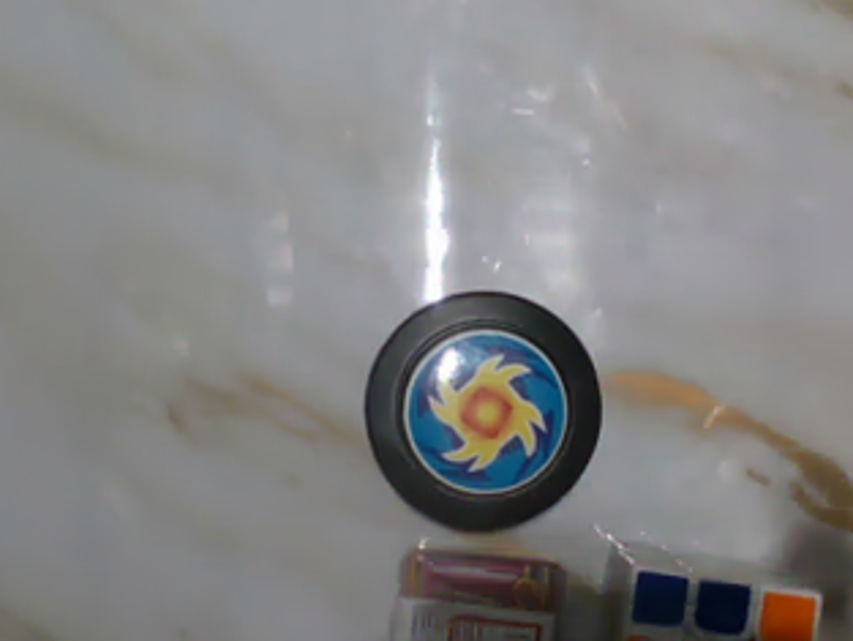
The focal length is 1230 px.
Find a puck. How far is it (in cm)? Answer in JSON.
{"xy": [483, 394], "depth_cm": 37.4}
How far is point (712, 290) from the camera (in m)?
0.40
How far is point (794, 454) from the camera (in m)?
0.41
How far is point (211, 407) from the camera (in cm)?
40.2
